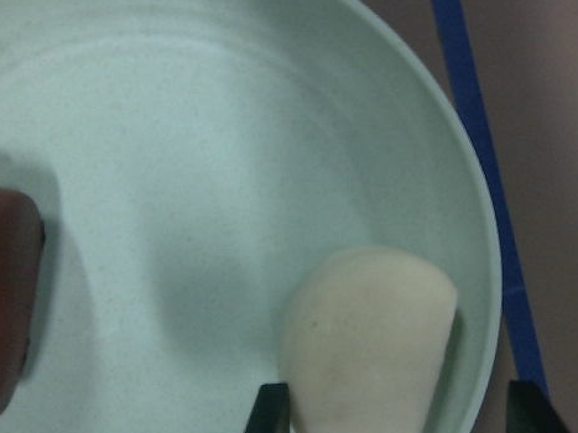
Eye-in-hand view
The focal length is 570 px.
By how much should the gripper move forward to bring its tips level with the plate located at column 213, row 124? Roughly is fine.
About 2 centimeters
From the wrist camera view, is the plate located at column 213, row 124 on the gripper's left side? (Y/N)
Y
